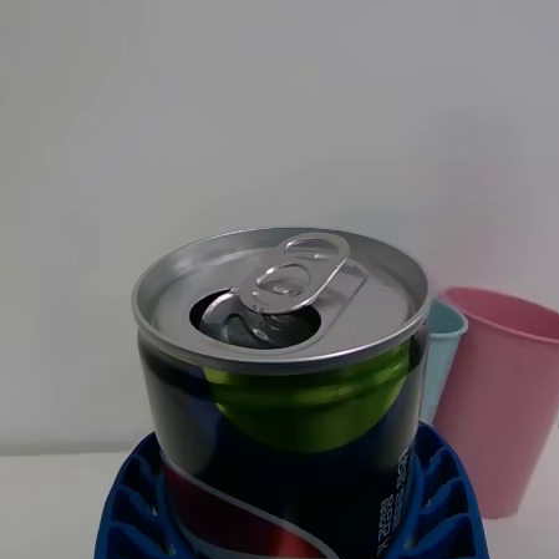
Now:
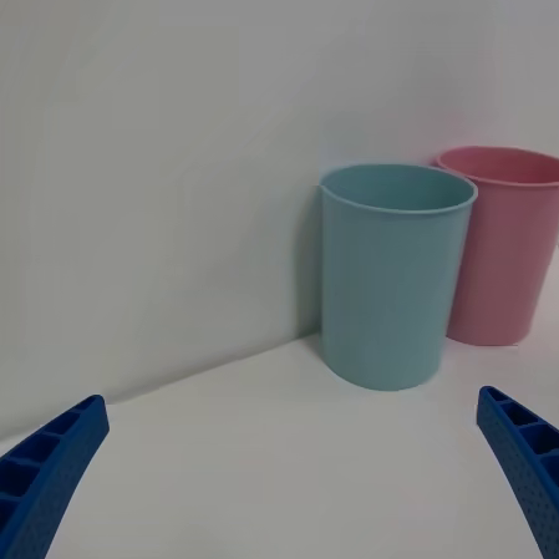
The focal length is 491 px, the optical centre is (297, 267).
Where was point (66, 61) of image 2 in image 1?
[93, 106]
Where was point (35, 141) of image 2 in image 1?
[41, 168]
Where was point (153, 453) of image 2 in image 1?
[44, 520]
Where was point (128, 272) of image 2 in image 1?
[93, 318]
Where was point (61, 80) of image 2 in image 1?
[83, 121]
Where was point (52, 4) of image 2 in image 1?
[95, 57]
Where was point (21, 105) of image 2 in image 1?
[39, 133]
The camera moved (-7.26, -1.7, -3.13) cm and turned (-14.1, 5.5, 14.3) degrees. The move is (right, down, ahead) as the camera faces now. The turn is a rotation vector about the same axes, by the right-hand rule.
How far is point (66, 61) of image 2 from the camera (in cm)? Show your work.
Match in image 1: (93, 106)
Lens distortion: small
Without the rotation = (93, 106) rotated by (14.1, -5.5, -14.3) degrees = (-48, 20)
Shift in x = -48 − 66 = -114 px
Pixels from centre = -48 − 297 = -345 px
Depth = (focal length × move right − pixels from centre × move ahead) ÷ shift = (491 × (-7.26) − (-345) × (-3.13)) ÷ (-114) = (-3564.66 − 1079.85) ÷ (-114) = -4644.51 ÷ (-114) = 40.7 cm
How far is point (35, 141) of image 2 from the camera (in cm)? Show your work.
Match in image 1: (41, 168)
Lens distortion: small
Without the rotation = (41, 168) rotated by (14.1, -5.5, -14.3) degrees = (-78, 108)
Shift in x = -78 − 35 = -113 px
Pixels from centre = -78 − 297 = -375 px
Depth = (focal length × move right − pixels from centre × move ahead) ÷ shift = (491 × (-7.26) − (-375) × (-3.13)) ÷ (-113) = (-3564.66 − 1173.75) ÷ (-113) = -4738.41 ÷ (-113) = 41.9 cm
